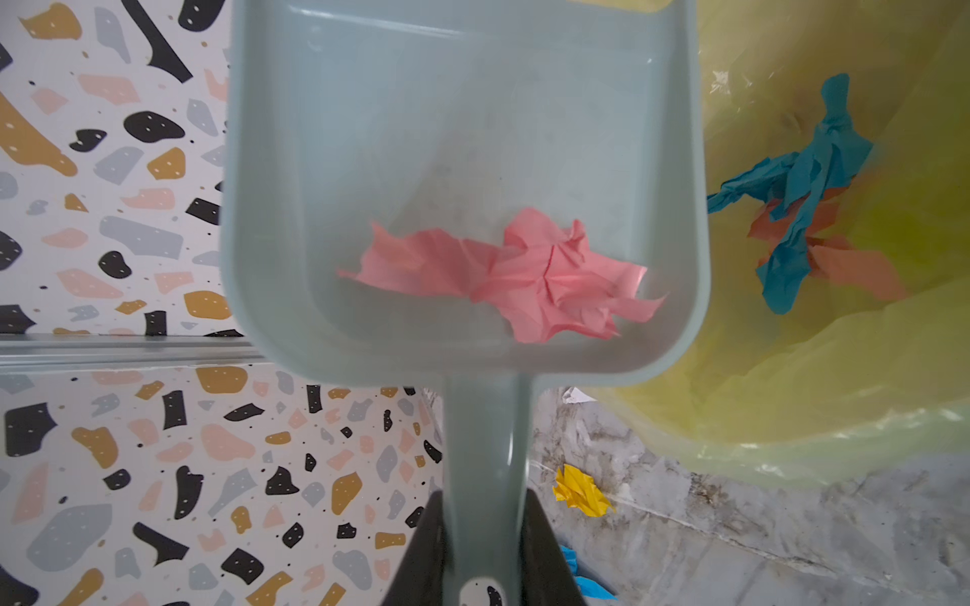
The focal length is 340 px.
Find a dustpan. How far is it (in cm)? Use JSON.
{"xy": [416, 114], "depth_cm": 10.5}
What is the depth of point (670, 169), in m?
0.105
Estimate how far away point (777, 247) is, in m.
0.238
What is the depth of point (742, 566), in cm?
30.8
